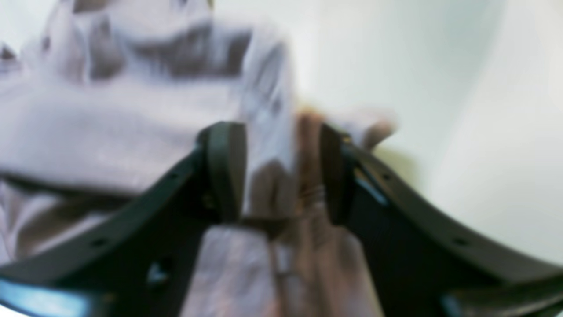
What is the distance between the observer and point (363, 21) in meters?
0.194

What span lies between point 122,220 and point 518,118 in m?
0.219

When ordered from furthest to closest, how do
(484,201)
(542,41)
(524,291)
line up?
(542,41), (484,201), (524,291)

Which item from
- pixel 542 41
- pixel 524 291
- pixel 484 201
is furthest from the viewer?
pixel 542 41

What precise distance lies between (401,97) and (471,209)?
0.260ft

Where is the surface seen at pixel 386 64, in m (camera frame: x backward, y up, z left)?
(-0.175, 0.069, -0.077)

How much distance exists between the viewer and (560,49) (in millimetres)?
178

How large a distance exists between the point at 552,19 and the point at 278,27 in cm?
22.4

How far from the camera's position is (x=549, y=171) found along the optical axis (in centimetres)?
13.9

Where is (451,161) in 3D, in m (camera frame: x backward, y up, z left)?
(-0.144, -0.002, -0.101)

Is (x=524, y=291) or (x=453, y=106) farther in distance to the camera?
(x=453, y=106)

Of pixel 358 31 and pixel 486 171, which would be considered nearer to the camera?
pixel 486 171

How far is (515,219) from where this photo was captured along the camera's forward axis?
5.09 inches

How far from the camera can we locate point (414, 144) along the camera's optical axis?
0.149 metres

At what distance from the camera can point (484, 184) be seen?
0.451 ft

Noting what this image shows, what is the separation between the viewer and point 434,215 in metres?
0.061

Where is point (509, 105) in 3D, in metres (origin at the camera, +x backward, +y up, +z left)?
(-0.158, 0.035, -0.152)

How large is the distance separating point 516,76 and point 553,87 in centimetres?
2.5

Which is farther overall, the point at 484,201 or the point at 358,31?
the point at 358,31

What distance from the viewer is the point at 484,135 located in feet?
0.492

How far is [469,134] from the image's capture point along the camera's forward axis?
0.493 feet

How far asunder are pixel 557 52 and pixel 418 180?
6.41 inches

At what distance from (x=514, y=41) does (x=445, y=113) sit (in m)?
0.097
